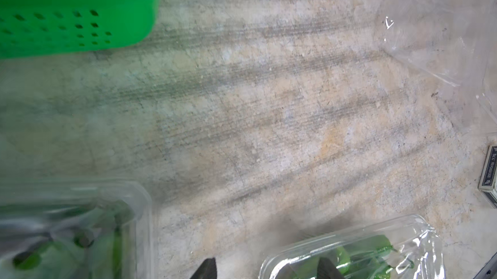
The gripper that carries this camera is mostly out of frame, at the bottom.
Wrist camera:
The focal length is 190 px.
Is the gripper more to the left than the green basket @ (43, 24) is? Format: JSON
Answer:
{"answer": false}
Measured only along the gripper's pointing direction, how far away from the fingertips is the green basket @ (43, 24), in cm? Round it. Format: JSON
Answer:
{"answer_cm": 6}
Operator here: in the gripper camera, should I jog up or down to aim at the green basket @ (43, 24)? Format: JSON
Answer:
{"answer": "up"}
